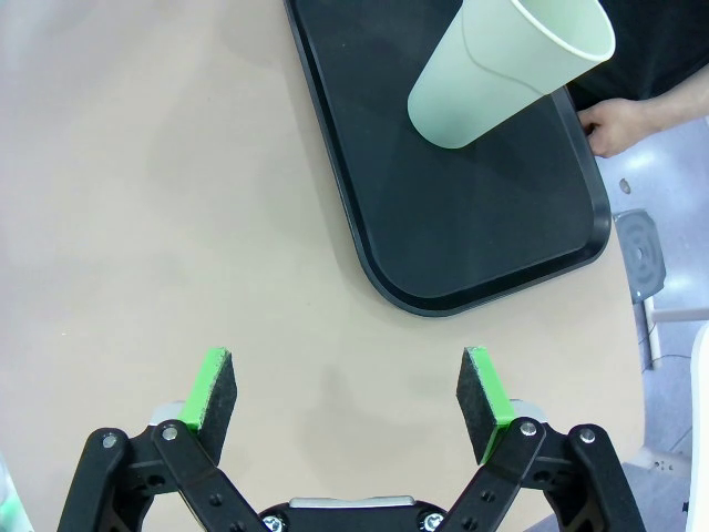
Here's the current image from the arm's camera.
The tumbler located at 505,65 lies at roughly 19.2 centimetres from the camera.
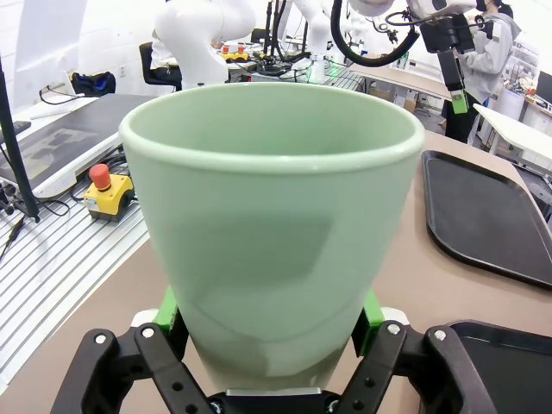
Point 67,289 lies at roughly 41.9 centimetres from the camera.
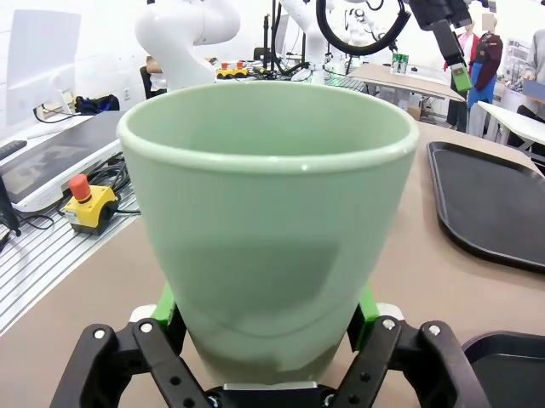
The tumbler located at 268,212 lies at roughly 5.7 centimetres from the camera.
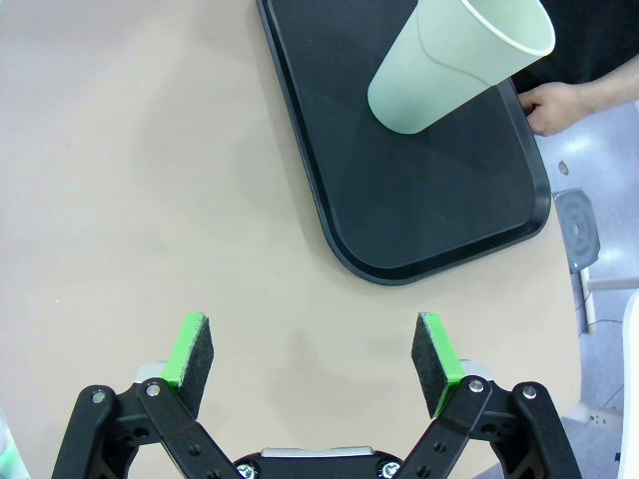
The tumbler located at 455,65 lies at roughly 19.8 centimetres from the camera.
